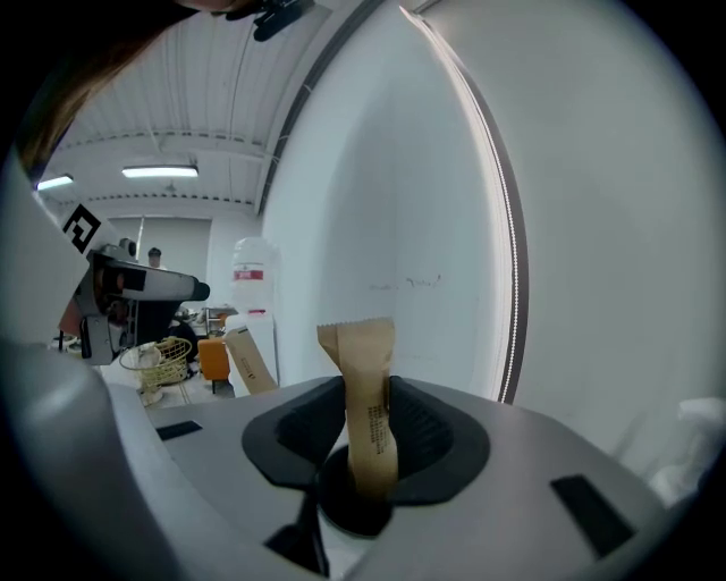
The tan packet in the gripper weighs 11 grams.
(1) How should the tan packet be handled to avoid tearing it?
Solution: Grip it gently, without twisting
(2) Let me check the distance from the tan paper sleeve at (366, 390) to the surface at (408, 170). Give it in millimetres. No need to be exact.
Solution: 265 mm
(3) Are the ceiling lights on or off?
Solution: On
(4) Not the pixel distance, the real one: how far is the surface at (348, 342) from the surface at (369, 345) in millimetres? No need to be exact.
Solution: 13 mm
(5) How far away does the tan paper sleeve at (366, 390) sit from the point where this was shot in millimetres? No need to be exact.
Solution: 102 mm
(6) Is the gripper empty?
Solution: No, it is holding a tan packet.
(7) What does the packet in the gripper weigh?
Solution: 11 grams
